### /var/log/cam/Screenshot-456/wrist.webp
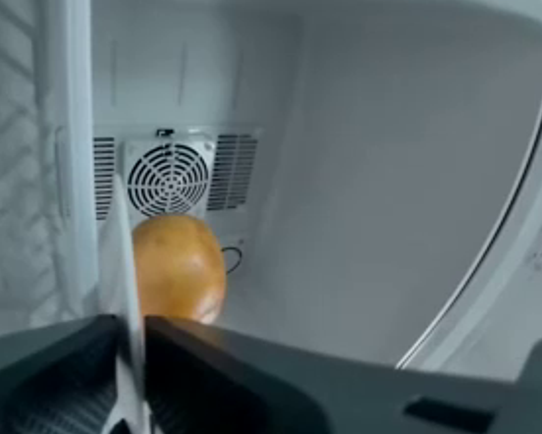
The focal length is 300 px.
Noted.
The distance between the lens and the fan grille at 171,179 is twenty-seven centimetres.
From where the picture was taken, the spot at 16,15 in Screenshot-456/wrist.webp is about twelve centimetres away.
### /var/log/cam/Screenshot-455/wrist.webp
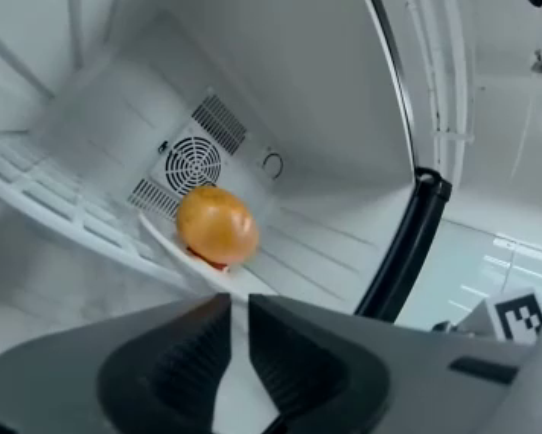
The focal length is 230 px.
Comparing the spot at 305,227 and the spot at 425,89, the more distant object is the spot at 425,89.
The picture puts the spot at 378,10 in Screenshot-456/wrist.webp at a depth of twenty-one centimetres.
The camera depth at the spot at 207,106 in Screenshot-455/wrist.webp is twenty-seven centimetres.
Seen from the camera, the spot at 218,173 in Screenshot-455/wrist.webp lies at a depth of thirty-two centimetres.
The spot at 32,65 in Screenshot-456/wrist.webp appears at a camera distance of fifteen centimetres.
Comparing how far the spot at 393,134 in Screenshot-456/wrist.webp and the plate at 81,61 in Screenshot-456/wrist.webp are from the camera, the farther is the spot at 393,134 in Screenshot-456/wrist.webp.
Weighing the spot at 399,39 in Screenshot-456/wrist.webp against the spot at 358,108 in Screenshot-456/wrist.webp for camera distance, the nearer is the spot at 399,39 in Screenshot-456/wrist.webp.
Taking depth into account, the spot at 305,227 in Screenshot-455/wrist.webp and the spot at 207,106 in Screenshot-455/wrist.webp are twenty-three centimetres apart.
